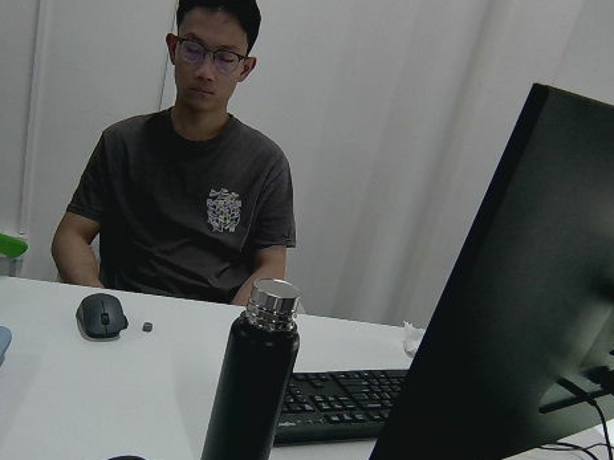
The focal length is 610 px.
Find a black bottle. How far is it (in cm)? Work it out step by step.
Pixel: (260, 353)
Edge pixels: (221, 379), (282, 394)
Size in pixels = √((282 − 221)² + (394 − 379)²) = 63 px
Physical size ≈ 6.3 cm
Distance = focal length × physical size ÷ size in pixels = 610 × 6.3 ÷ 63 = 61.0 cm
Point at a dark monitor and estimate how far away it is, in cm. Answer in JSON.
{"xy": [547, 320], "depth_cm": 48.3}
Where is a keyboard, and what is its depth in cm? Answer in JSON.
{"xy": [328, 406], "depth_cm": 80.8}
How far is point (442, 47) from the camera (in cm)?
187.6
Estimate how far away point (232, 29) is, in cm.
126.2
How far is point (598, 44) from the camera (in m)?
1.592
